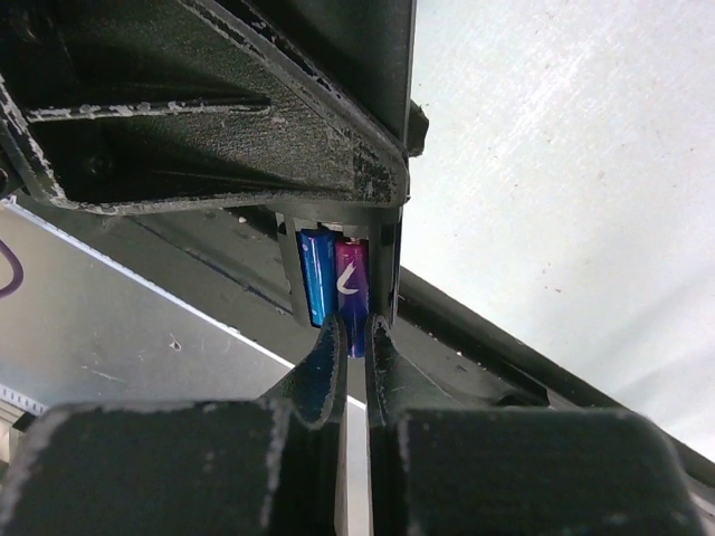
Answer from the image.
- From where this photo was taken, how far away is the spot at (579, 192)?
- 27.7 centimetres
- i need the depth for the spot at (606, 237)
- 29.0 centimetres
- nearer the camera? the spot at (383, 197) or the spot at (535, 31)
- the spot at (383, 197)
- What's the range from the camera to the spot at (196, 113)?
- 9.6 centimetres
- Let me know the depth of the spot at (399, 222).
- 12.1 centimetres
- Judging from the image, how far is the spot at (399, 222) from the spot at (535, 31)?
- 17.9 centimetres
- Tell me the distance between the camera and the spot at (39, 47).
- 8.9 centimetres
